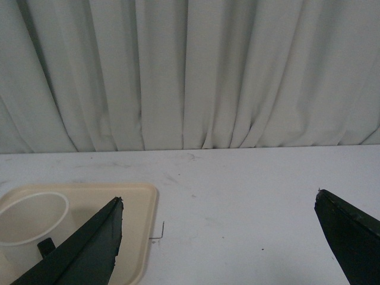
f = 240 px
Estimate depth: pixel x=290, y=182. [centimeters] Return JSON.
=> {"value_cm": 50.8}
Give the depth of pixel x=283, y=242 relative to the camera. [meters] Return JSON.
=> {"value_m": 0.381}
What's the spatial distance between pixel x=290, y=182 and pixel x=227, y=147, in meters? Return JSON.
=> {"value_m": 0.182}
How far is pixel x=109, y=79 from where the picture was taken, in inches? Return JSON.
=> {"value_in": 19.0}
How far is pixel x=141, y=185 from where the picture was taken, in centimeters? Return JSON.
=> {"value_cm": 49.0}
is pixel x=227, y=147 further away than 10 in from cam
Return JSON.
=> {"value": true}
